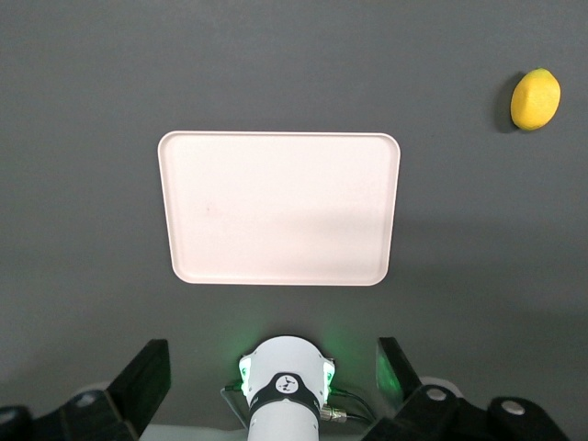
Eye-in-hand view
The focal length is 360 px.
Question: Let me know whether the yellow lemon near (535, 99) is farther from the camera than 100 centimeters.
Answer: No

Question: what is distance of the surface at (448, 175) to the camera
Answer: About 55.2 centimeters

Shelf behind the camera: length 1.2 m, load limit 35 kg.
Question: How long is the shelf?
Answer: 1.2 m

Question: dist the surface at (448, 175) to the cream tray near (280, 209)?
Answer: About 26.9 centimeters

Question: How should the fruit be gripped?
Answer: Grip it gently around its middle so it doesn't get squashed or roll away.

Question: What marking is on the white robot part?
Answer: A round white logo on a black band.

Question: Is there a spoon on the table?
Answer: No, there's no spoon.

